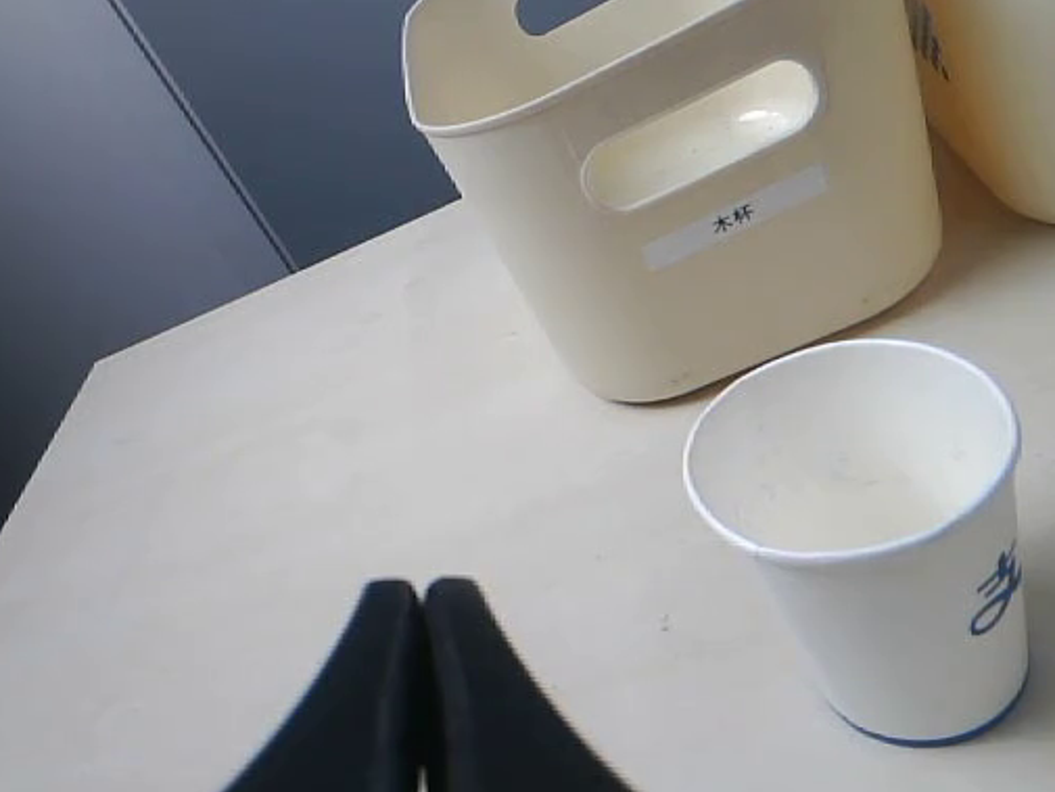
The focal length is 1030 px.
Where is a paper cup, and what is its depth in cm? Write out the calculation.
Position in the image: (872, 525)
Edges: (785, 357), (1018, 697)
Size in the image = √((1018 - 785)² + (697 - 357)²) = 412 px
Physical size ≈ 10.9 cm
Depth = focal length × physical size / size in the image = 1030 × 10.9 / 412 = 27.2 cm
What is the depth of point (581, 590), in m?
0.39
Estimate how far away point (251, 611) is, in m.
0.48
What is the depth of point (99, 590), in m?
0.56
